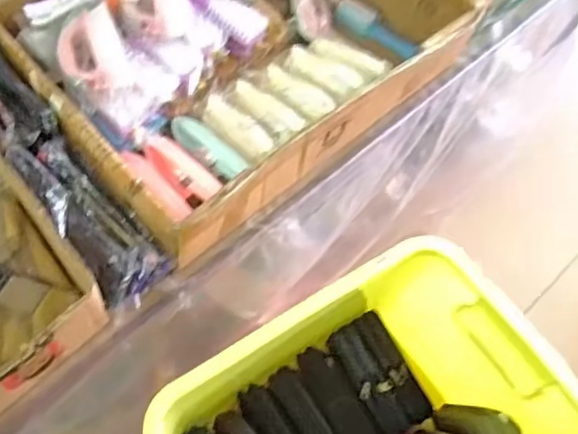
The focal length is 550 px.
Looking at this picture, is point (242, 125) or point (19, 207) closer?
point (19, 207)

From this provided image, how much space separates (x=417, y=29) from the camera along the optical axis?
99.0 cm

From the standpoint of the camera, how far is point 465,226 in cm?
179.8

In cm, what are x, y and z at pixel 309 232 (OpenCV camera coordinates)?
(3.8, 3.5, 125.1)

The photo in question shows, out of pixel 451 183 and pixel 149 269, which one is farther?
pixel 451 183

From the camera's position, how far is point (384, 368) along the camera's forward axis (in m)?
0.90

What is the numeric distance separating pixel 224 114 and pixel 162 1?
0.19 metres

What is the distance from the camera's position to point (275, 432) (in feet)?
2.73

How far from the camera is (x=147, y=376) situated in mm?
1149

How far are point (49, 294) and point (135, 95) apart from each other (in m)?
0.31

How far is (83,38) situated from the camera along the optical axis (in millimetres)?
752

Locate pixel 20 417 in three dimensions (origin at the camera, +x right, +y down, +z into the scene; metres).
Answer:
(-0.334, 0.249, 0.635)

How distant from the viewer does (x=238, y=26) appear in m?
0.89

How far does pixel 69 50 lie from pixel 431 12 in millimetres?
582

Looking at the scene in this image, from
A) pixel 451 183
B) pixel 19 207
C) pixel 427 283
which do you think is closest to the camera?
pixel 19 207

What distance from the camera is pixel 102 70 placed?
721mm

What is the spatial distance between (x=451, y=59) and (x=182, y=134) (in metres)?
0.46

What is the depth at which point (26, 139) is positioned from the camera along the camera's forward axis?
0.71 metres

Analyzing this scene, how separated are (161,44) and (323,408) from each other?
0.60m

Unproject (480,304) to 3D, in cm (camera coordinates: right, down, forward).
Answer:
(25.8, 12.2, 80.8)

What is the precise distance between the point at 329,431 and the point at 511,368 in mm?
268

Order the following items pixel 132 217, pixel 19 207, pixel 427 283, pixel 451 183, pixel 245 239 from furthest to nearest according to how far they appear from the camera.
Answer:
pixel 451 183
pixel 427 283
pixel 245 239
pixel 132 217
pixel 19 207
